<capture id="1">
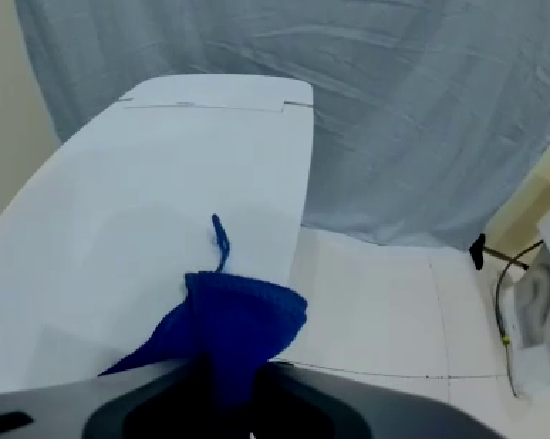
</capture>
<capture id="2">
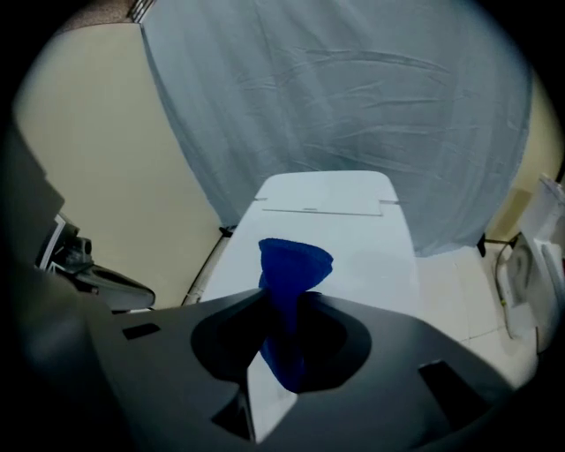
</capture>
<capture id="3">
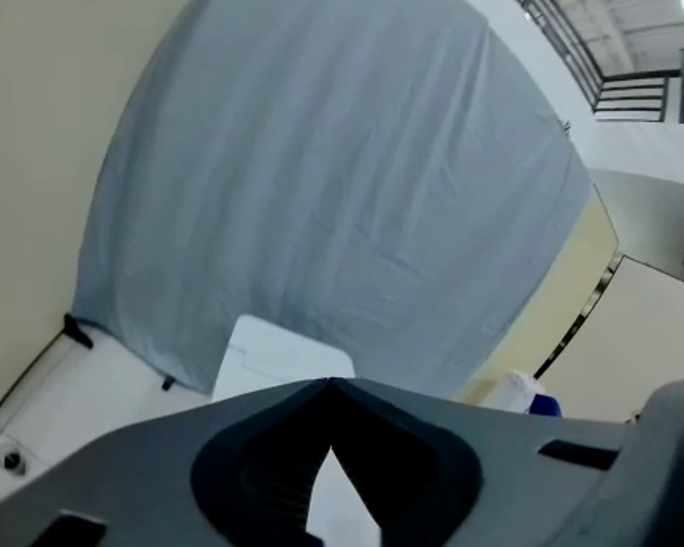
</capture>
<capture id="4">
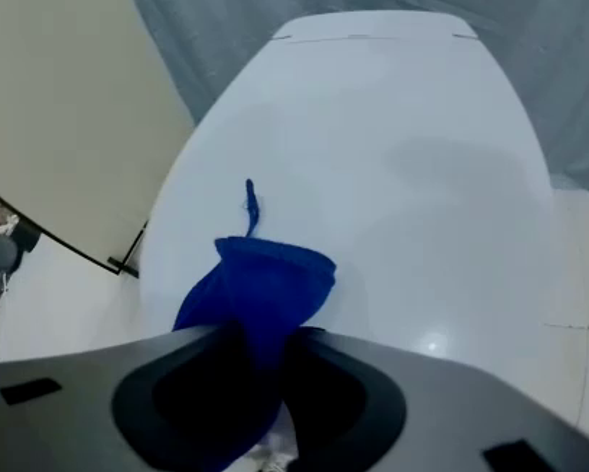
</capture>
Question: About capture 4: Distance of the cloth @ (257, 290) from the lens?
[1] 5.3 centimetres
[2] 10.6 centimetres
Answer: [2] 10.6 centimetres

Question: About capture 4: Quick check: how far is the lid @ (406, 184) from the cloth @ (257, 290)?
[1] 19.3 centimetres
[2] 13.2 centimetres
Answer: [2] 13.2 centimetres

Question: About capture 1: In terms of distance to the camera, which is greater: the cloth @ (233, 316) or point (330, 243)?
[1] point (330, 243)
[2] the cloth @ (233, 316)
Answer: [1] point (330, 243)

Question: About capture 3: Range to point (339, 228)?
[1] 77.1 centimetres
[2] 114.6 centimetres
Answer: [1] 77.1 centimetres

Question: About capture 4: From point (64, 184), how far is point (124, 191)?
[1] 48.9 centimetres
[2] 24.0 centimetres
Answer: [2] 24.0 centimetres

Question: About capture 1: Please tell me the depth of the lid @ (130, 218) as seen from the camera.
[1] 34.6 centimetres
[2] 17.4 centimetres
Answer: [2] 17.4 centimetres

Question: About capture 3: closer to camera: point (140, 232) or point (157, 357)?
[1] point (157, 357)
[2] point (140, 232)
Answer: [2] point (140, 232)

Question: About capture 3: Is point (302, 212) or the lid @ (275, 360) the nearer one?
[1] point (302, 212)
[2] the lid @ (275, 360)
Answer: [2] the lid @ (275, 360)

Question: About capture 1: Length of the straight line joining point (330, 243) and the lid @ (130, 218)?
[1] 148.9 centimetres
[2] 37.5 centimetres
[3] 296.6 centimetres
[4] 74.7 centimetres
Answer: [4] 74.7 centimetres

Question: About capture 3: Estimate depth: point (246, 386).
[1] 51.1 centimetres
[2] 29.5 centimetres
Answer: [1] 51.1 centimetres

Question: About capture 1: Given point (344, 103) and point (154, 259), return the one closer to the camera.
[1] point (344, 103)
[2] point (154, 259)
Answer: [2] point (154, 259)

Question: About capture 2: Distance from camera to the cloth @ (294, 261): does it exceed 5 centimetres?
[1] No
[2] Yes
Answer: [2] Yes

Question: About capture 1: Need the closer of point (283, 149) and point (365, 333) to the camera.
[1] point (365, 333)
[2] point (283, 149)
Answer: [2] point (283, 149)

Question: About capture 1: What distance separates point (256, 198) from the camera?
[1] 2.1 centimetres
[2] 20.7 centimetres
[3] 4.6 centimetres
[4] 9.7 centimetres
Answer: [2] 20.7 centimetres

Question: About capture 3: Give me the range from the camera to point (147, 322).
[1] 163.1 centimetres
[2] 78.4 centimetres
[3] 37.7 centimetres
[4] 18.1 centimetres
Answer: [2] 78.4 centimetres

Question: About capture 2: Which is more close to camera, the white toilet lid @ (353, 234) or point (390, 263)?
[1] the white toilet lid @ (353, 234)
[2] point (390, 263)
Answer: [2] point (390, 263)

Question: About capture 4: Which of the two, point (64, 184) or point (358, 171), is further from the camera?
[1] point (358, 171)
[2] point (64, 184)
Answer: [2] point (64, 184)

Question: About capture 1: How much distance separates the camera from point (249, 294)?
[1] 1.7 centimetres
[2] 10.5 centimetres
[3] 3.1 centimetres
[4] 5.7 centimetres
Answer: [2] 10.5 centimetres

